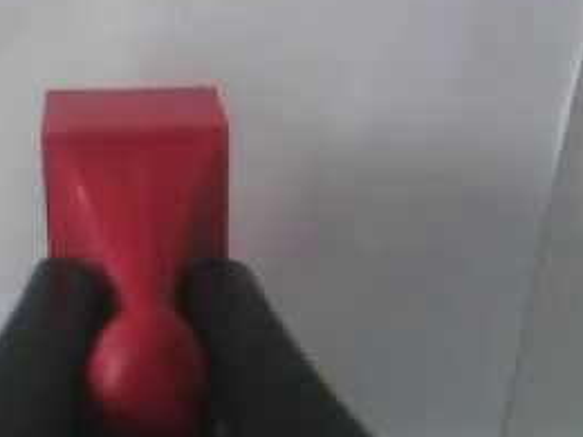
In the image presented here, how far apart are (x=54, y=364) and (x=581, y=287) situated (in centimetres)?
9.3

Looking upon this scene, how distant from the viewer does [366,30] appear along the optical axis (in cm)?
15.3

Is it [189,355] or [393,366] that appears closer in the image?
[189,355]

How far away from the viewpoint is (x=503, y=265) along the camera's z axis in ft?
0.537

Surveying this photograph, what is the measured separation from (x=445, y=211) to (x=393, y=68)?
0.85 inches

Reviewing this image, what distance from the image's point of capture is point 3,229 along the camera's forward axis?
0.151 metres

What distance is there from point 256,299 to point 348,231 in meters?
0.051

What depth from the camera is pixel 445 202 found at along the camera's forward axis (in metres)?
0.160

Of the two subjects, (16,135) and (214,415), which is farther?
(16,135)

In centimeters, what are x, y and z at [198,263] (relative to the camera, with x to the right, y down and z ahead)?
(-1.0, 0.5, 11.6)

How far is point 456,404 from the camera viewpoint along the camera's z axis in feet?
0.550

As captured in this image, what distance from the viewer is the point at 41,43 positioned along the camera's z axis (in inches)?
5.75

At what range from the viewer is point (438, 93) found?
0.156 meters

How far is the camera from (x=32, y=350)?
0.097 metres

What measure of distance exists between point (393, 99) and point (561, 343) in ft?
0.141

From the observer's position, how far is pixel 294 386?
0.309ft

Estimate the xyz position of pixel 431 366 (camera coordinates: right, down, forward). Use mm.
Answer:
(19, 21, 166)

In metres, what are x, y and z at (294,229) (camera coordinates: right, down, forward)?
(0.000, 0.002, 0.158)

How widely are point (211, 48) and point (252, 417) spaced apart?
0.238 ft
